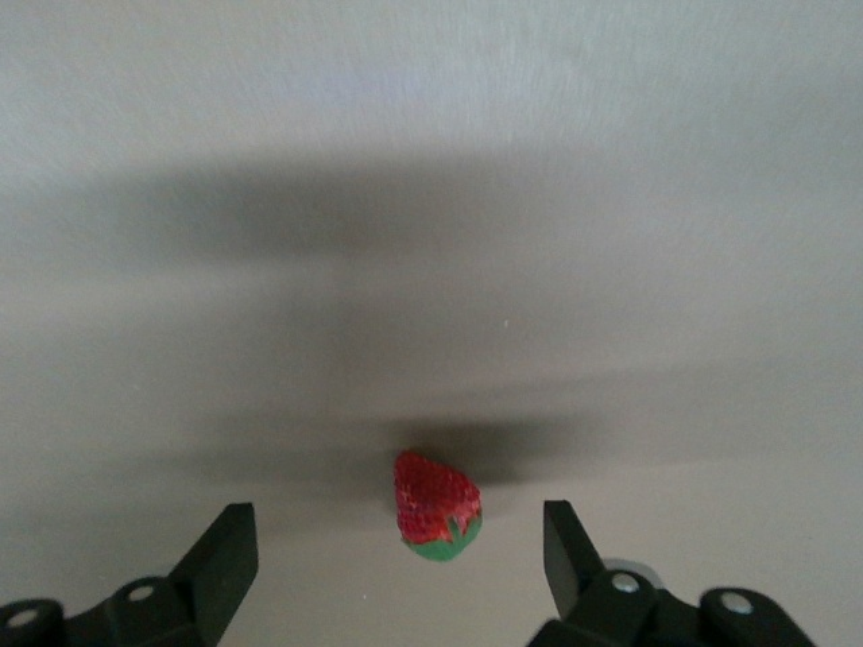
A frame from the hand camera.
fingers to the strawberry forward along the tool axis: 9 mm.
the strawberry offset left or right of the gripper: 12 mm to the right.
